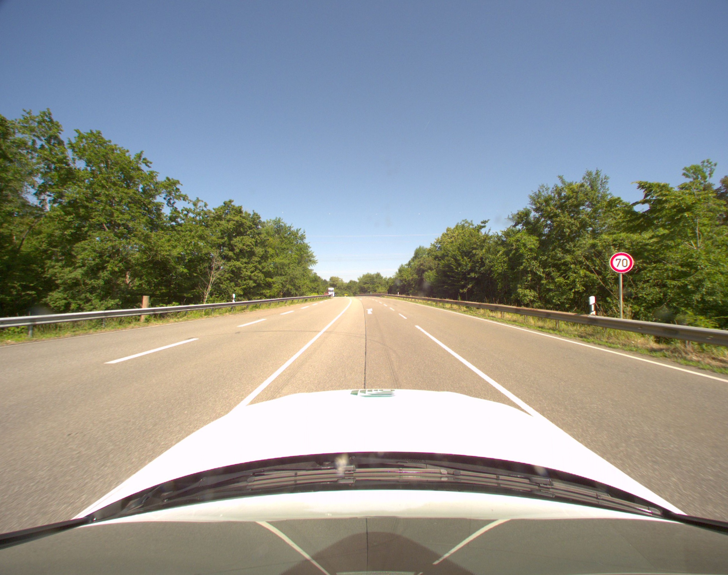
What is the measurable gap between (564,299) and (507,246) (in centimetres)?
527

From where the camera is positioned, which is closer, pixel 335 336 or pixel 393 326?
pixel 335 336

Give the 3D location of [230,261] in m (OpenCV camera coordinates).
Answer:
(-19.71, -3.46, 38.61)

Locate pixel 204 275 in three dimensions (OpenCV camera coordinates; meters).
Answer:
(-20.88, -1.32, 34.55)

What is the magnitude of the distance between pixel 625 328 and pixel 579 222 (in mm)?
12357

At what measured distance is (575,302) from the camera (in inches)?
649

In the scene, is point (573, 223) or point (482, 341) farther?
point (573, 223)

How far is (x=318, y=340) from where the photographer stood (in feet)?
26.9

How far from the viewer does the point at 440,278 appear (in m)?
33.2

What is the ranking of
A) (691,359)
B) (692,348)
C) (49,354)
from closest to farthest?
1. (691,359)
2. (692,348)
3. (49,354)

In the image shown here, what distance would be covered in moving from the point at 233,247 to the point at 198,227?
10.0 metres

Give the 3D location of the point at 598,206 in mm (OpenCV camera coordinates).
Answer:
(13789, -4713, 16382)

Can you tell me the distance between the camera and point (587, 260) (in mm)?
15015

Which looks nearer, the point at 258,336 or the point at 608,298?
the point at 258,336

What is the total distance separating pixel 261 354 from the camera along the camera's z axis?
6.48m

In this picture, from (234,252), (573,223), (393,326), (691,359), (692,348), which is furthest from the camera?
(234,252)

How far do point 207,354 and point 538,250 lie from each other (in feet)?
61.6

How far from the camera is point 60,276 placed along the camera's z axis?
19449mm

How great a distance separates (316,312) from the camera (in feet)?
62.3

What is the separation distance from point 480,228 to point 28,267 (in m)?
41.3

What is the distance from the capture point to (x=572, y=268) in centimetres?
1675

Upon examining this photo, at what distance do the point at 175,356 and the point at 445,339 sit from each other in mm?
7065

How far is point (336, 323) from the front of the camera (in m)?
12.4
